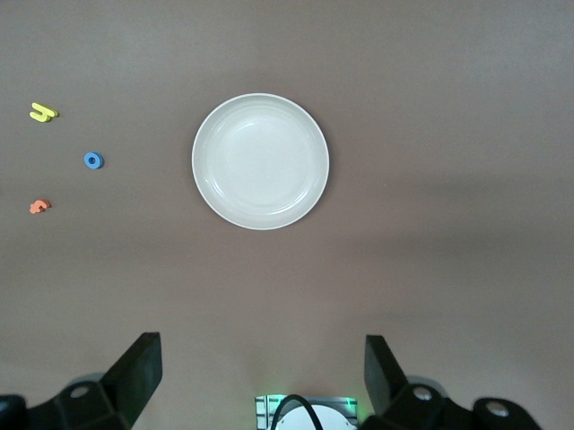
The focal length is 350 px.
What distance separates the spot at (186, 107) from the camera in mm? About 504 millimeters
What distance separates the spot at (509, 384) from the camera in mm? About 629 millimeters
What distance separates the spot at (500, 338) from the camera in mm? About 599 millimeters
What distance separates the spot at (250, 124) from the camera in mm? About 503 millimeters
What distance separates the spot at (76, 329) from the camera in mm? About 639 millimeters
